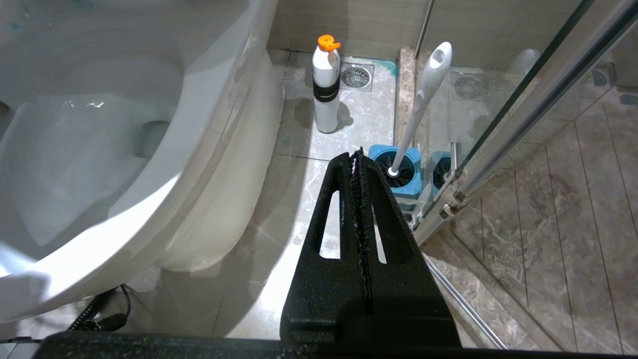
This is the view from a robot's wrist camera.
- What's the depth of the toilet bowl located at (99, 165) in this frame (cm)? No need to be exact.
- Approx. 53 centimeters
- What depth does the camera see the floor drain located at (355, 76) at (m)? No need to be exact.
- Approx. 0.89 meters
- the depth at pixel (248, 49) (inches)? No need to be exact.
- Approx. 17 inches
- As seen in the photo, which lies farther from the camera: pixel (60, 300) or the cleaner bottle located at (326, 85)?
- The cleaner bottle located at (326, 85)
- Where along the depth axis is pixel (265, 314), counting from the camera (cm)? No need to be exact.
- Approx. 65 centimeters
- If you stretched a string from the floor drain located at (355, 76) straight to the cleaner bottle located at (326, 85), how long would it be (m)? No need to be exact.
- Approx. 0.26 meters
